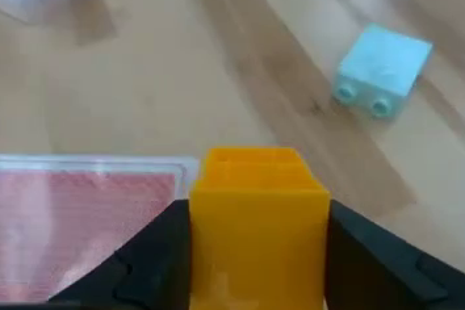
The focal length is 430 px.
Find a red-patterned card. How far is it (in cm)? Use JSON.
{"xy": [53, 229], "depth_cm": 14.9}
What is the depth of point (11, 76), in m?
0.226
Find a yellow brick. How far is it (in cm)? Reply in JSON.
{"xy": [254, 251], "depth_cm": 9.2}
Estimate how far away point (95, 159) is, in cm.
16.5
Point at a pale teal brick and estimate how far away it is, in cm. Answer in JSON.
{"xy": [382, 70], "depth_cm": 19.0}
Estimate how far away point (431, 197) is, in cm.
16.5
